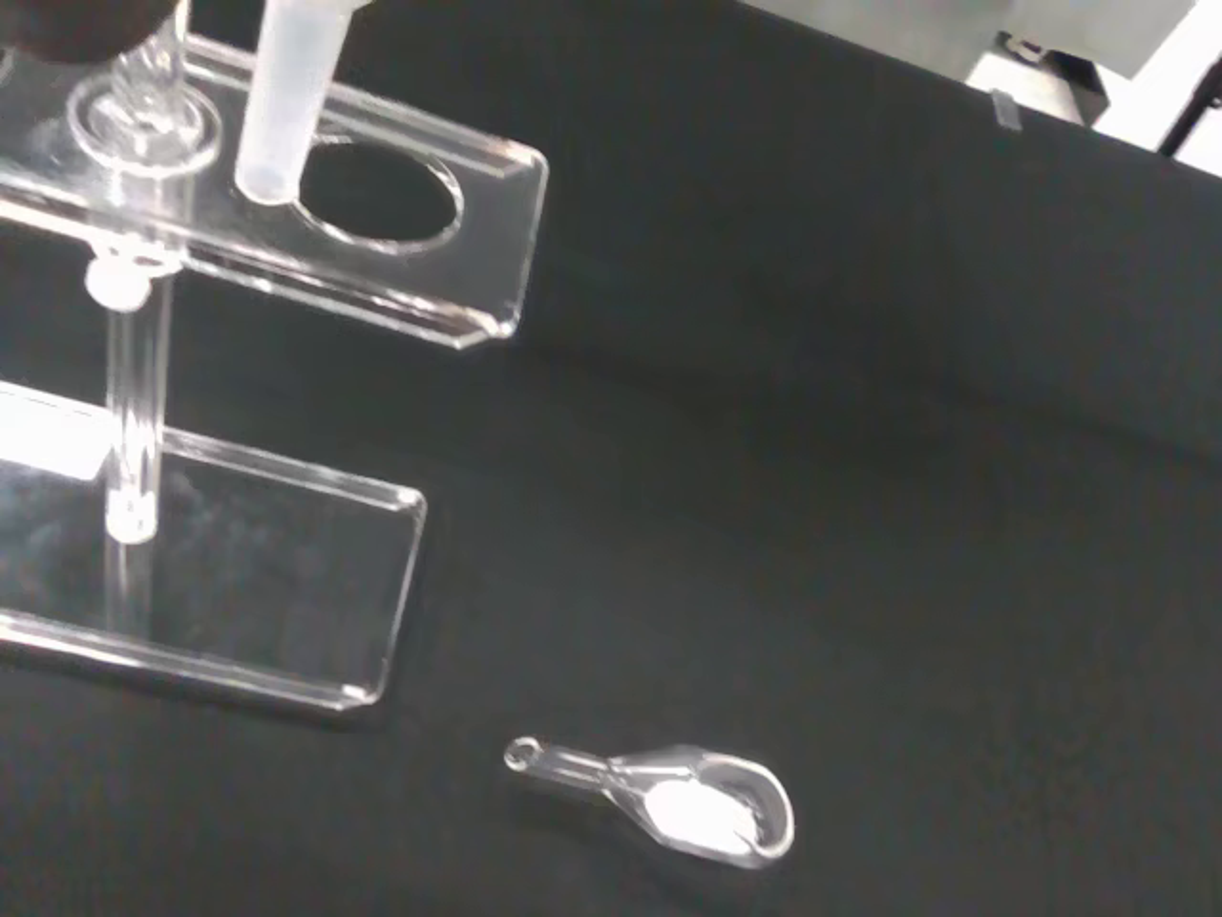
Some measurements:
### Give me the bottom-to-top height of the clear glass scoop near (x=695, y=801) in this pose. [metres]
I'd say 0.022 m.

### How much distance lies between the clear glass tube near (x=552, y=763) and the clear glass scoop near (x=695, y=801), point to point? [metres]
~0.054 m

